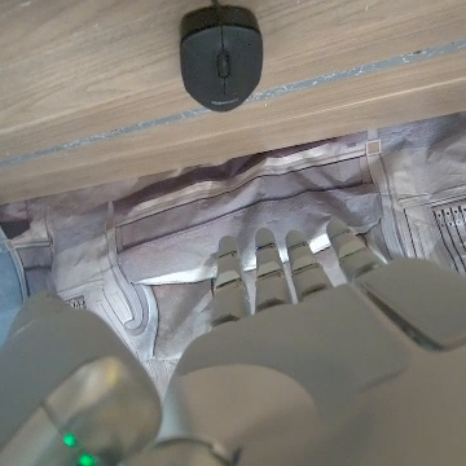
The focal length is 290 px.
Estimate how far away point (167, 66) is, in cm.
23.6
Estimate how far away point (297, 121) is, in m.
0.423
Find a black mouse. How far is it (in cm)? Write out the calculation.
Position in the image: (221, 44)
Endpoints: (180, 57), (262, 57)
Size in the image = 262 − 180 = 82 px
Actual size ≈ 5.6 cm
Distance from the camera = focal length × actual size / size in the image = 290 × 5.6 / 82 = 19.8 cm
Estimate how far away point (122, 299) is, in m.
0.663
